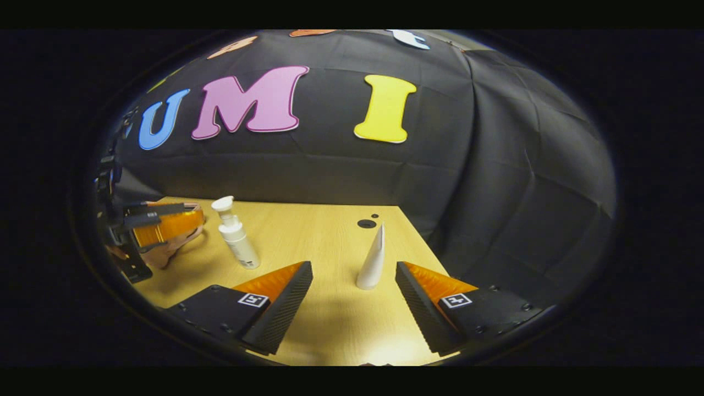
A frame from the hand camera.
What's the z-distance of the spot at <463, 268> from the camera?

The depth is 21 inches.

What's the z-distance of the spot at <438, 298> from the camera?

The depth is 3 inches.

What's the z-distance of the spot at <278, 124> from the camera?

The depth is 14 inches.

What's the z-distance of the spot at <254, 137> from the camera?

The depth is 15 inches.

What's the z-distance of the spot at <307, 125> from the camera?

The depth is 15 inches.

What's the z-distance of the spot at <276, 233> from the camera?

The depth is 14 inches.

